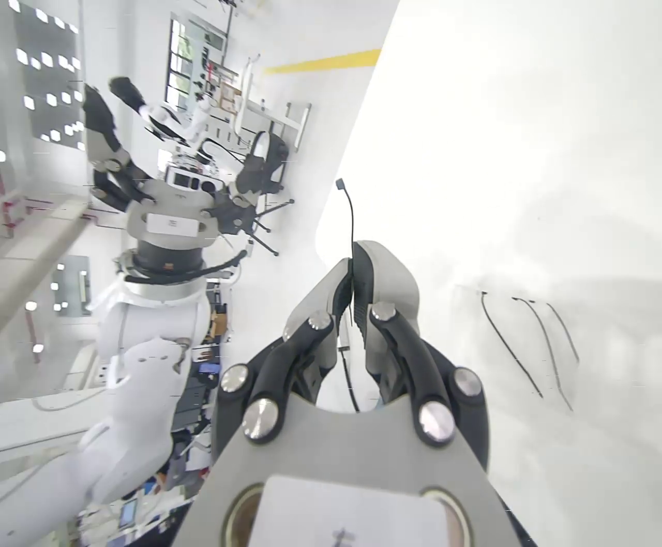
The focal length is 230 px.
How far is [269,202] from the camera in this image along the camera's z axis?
3037 mm

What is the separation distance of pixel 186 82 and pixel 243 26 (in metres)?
1.552

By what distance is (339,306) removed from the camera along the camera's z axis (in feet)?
0.336

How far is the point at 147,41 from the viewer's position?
430.1cm

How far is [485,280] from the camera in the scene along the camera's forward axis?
234mm

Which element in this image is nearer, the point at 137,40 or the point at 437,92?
the point at 437,92

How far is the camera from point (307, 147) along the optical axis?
90.24 inches

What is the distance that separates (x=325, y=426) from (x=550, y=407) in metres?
0.224

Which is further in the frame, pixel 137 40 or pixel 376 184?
pixel 137 40

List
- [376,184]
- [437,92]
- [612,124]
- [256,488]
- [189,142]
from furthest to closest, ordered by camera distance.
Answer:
1. [189,142]
2. [376,184]
3. [437,92]
4. [612,124]
5. [256,488]

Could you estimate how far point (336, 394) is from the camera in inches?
58.54

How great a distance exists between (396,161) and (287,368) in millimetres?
348

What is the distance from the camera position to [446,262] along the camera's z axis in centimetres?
27.1

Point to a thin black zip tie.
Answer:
[352,212]

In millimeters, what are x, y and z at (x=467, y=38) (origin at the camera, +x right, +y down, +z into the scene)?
(142, -265, 281)

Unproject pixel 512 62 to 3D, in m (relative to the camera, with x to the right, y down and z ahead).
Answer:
(0.166, -0.198, 0.237)

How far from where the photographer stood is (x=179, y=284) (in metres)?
0.266

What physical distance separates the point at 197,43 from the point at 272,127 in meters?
3.773
